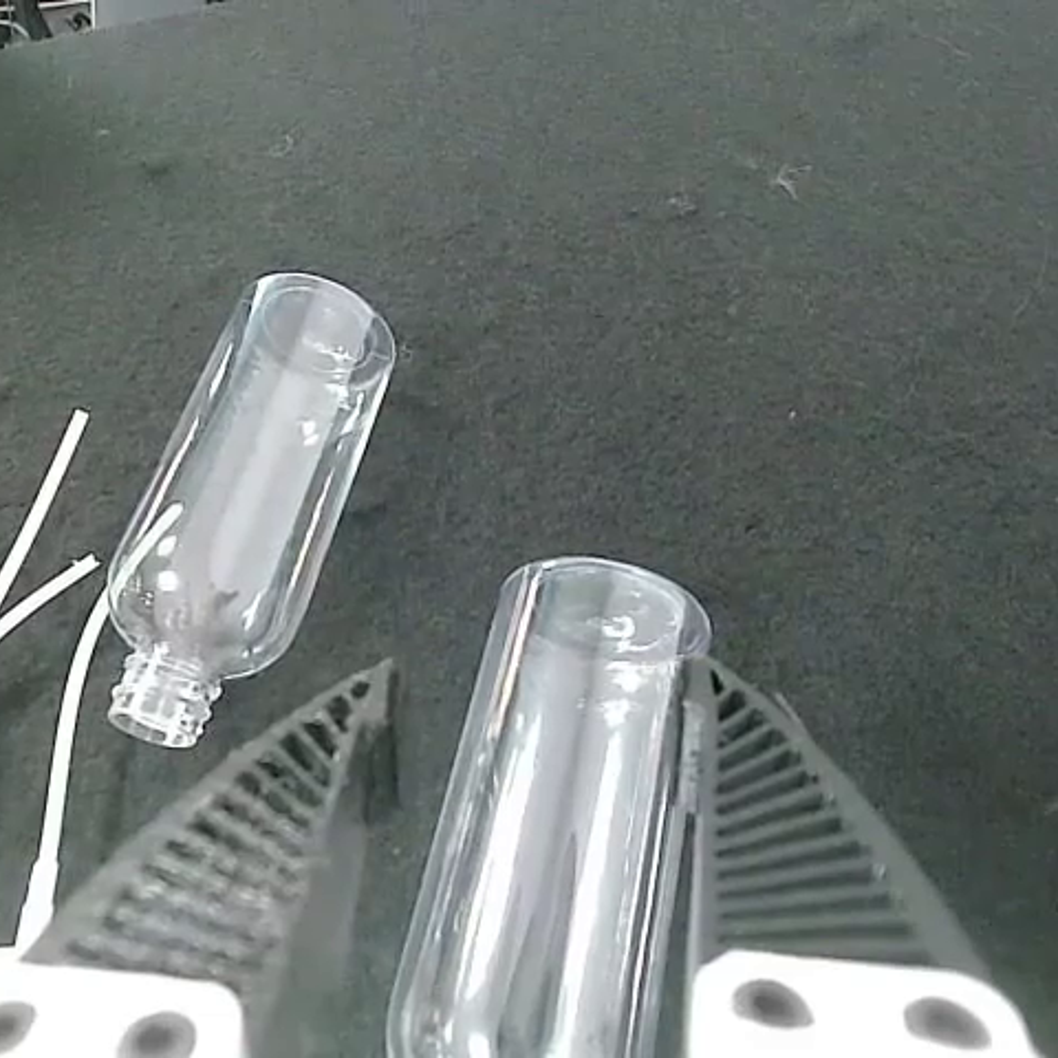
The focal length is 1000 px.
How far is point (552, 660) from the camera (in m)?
0.175
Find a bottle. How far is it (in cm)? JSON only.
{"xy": [261, 461], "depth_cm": 21.4}
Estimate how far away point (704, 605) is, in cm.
21.0
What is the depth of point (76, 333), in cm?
28.3
